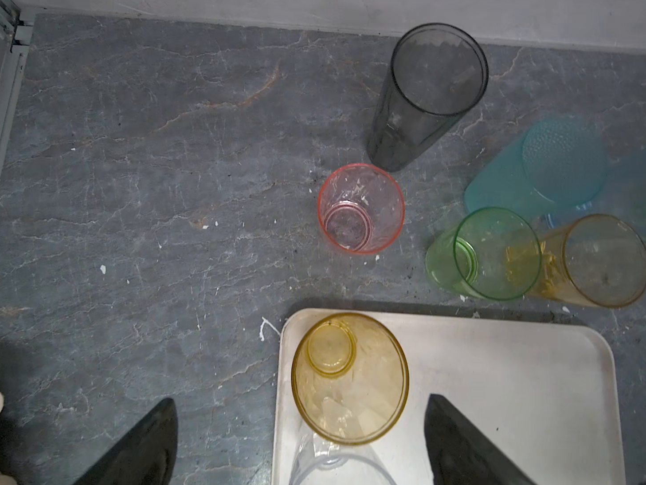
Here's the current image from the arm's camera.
(1) Give me the width of the teal tumbler at pixel (546, 175), please. Answer in a sentence.
Solution: It's about 0.07 m across.
(2) Could you figure out which of the tray and the teal tumbler at pixel (546, 175) is farther away? Tell me briefly.
Solution: The tray, by depth.
